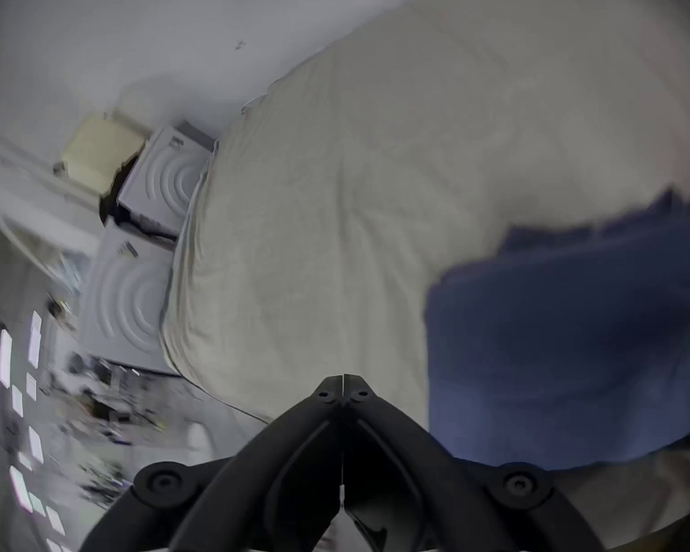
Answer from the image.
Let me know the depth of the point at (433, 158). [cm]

The depth is 27.7cm.

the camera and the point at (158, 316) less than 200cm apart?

yes

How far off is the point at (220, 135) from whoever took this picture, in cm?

128.2cm from the camera.

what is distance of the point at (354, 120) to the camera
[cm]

40.5cm from the camera.

